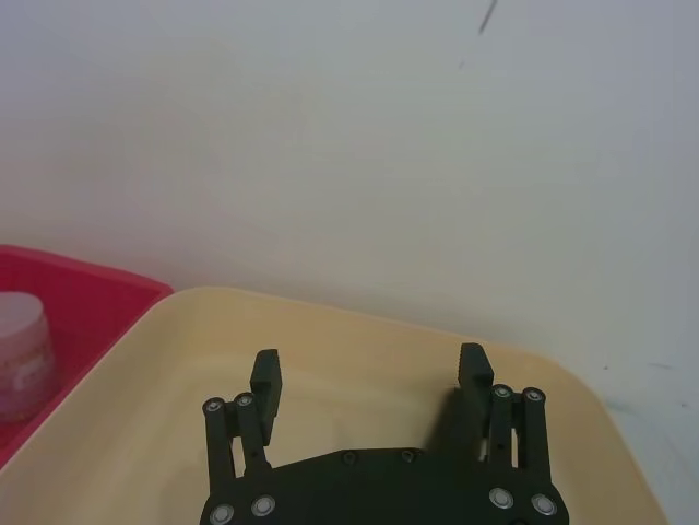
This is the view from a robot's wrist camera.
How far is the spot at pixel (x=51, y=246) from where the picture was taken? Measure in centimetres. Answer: I'd estimate 42.0 cm.
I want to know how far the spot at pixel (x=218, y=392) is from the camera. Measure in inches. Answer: I'd estimate 13.7 in.
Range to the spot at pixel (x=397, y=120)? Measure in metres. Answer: Approximately 0.328 m.
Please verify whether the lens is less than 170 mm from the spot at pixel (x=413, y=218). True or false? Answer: false
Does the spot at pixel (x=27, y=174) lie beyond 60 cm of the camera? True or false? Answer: false
